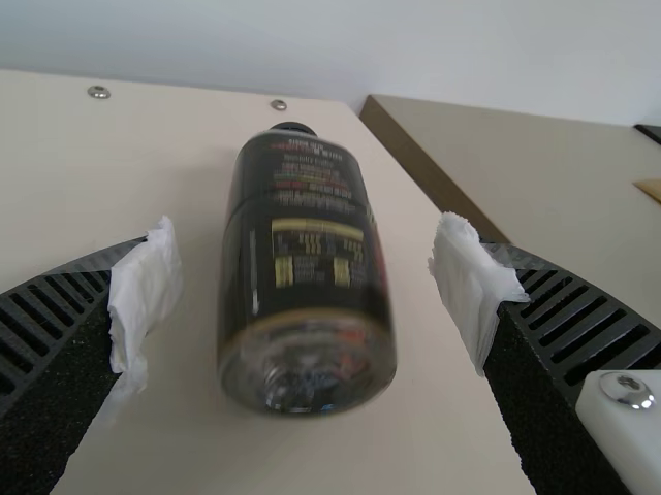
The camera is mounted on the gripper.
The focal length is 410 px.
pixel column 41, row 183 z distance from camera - 20.5 centimetres.
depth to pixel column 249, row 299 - 12.1 centimetres.
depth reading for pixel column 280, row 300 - 11.8 centimetres.
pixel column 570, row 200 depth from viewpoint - 51.5 centimetres.
